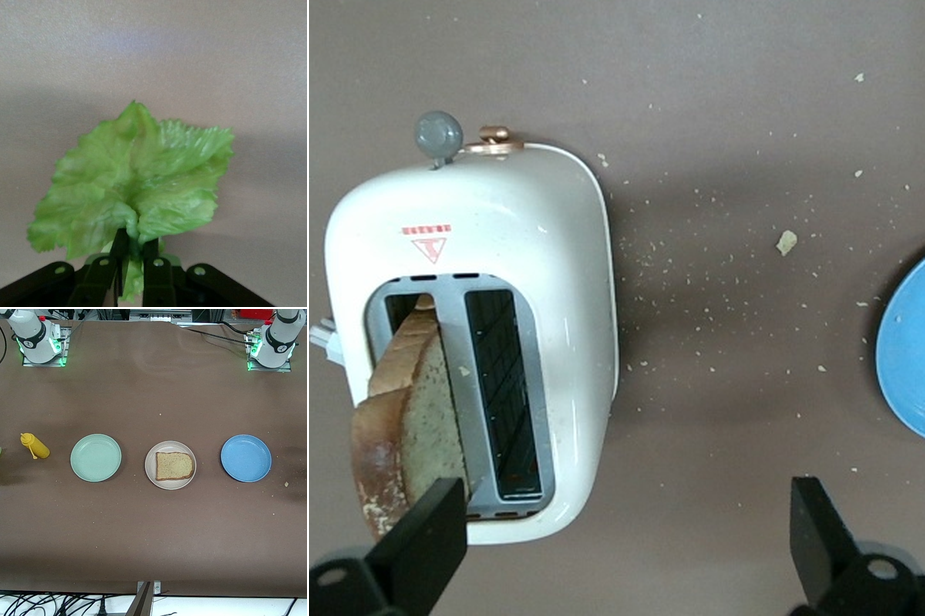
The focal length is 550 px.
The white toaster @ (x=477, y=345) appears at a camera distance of 11.6 in.
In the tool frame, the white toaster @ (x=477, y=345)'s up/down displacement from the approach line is 0.6 in up.
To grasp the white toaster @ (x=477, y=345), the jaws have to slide left.
